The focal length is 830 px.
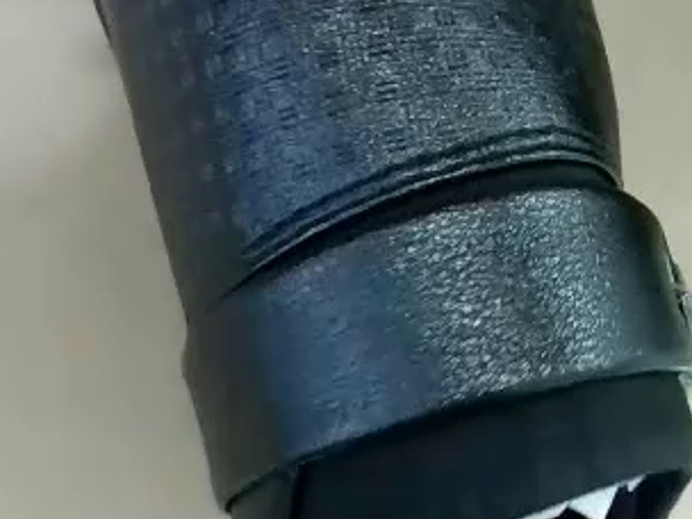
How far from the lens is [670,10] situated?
0.18 m

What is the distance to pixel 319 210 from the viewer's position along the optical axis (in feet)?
0.32

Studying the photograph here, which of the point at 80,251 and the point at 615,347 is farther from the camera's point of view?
the point at 80,251

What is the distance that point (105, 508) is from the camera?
18.3 cm

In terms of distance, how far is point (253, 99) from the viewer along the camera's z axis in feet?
0.33

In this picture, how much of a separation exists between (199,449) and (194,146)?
0.325ft

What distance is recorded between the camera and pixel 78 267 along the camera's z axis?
16.4 centimetres

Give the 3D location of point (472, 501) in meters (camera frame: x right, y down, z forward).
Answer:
(0.015, 0.027, 0.090)

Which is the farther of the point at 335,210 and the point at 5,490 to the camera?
the point at 5,490

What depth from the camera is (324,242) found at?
96mm

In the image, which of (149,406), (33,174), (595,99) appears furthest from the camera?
(149,406)

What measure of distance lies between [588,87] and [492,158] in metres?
0.03

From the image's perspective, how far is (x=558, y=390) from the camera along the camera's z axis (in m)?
0.09

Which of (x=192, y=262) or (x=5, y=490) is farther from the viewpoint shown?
(x=5, y=490)

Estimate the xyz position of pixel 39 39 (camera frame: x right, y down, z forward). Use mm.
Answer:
(-57, -44, 148)

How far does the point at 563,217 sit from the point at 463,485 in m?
0.03

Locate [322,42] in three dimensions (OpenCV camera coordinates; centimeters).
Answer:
(-0.3, -2.7, 10.0)

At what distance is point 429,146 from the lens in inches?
3.83

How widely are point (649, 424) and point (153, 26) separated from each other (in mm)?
83

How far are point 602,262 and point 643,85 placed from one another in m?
0.11

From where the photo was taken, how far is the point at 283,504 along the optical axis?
0.10 metres

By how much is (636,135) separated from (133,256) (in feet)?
0.39

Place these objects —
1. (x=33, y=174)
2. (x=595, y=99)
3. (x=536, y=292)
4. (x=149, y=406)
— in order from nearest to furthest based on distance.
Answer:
(x=536, y=292) < (x=595, y=99) < (x=33, y=174) < (x=149, y=406)
